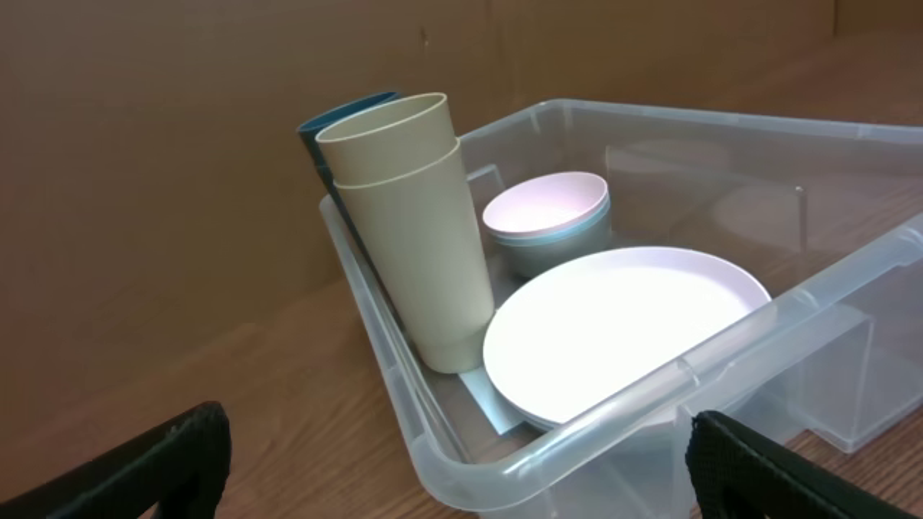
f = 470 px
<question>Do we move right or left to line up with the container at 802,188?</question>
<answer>right</answer>
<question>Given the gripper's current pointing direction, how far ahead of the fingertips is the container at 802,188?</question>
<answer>204 mm</answer>
